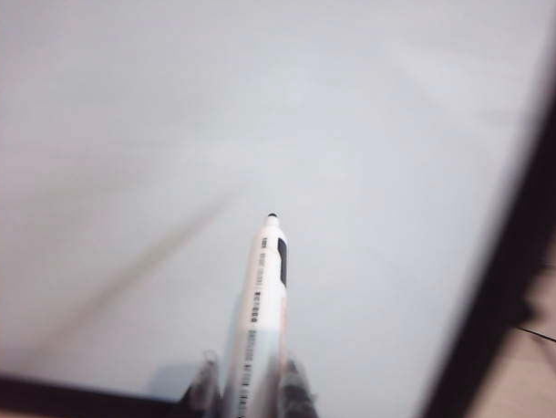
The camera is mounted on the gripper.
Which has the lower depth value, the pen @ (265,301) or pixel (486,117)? The pen @ (265,301), it seems.
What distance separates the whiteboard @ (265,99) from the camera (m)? Its depth is about 0.236 m.
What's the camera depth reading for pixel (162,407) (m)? 0.403 m from the camera.
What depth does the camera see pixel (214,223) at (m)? About 0.284 m.
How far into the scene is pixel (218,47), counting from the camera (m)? It's 0.226 m away.
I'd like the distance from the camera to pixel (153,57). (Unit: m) About 0.232 m from the camera.
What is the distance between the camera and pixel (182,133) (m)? It's 0.252 m away.
